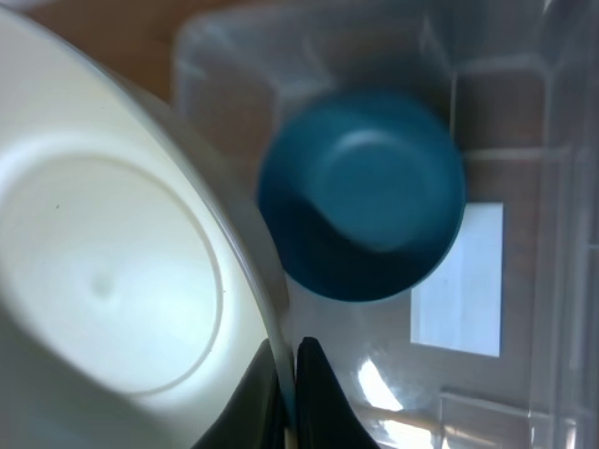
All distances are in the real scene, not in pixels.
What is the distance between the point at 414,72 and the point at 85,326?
12.51 inches

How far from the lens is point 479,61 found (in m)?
0.327

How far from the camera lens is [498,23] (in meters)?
0.321

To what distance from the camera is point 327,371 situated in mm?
75

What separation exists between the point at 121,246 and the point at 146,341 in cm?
3.6

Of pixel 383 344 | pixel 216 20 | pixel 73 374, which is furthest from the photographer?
pixel 383 344

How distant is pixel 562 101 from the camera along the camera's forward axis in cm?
30.6

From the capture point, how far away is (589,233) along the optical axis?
302 millimetres

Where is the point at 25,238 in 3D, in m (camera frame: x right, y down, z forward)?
(-0.100, 0.005, 0.144)

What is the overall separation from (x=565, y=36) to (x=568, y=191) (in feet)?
0.376

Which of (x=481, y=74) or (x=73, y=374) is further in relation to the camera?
(x=481, y=74)

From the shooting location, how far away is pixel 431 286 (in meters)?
0.350

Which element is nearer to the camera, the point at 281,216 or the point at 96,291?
the point at 96,291

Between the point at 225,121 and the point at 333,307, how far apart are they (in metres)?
0.227

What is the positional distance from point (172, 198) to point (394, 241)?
0.815 ft

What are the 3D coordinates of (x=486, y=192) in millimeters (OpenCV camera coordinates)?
(149, -26, 328)

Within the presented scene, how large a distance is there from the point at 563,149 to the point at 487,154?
52 mm

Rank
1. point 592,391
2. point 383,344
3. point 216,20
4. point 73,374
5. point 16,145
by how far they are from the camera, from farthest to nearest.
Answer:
point 383,344 > point 592,391 > point 216,20 > point 73,374 > point 16,145

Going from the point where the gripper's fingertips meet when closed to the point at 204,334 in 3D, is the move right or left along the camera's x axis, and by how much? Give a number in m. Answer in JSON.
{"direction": "left", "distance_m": 0.029}

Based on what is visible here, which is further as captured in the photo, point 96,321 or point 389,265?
point 389,265

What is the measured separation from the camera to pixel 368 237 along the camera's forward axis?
0.354 metres

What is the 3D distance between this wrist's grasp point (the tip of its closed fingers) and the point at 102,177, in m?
0.088

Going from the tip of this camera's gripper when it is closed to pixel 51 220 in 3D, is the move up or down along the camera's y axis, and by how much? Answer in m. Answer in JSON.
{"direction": "up", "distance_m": 0.036}

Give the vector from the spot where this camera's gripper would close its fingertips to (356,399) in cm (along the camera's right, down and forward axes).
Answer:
(5.7, 13.2, 29.1)

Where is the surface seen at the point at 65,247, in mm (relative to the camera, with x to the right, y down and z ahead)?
(-84, 8, 141)

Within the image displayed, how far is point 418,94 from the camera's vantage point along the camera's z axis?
349mm

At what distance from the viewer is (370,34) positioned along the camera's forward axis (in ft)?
1.177
